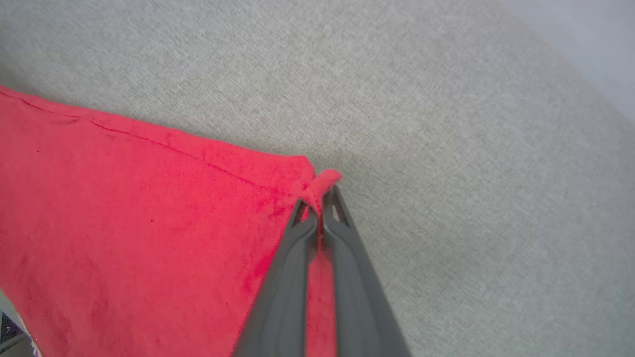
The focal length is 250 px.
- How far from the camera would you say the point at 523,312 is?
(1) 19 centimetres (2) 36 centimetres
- 1
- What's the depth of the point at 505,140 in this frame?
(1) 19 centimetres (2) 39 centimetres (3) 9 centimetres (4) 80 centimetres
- 1
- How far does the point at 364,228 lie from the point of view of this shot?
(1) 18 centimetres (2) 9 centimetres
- 1
